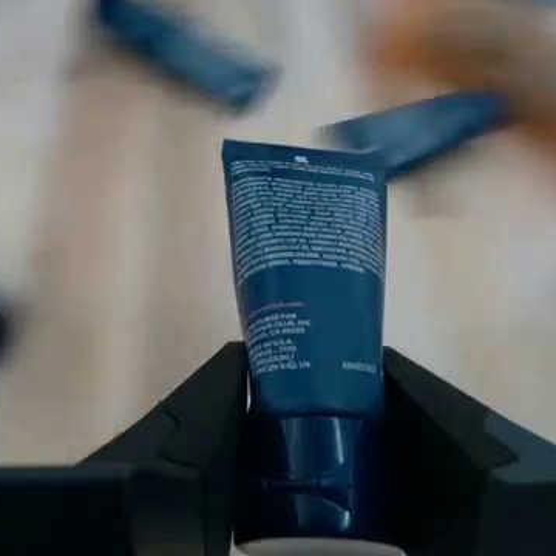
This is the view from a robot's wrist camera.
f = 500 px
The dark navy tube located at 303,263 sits 3.0 centimeters from the gripper's fingertips.
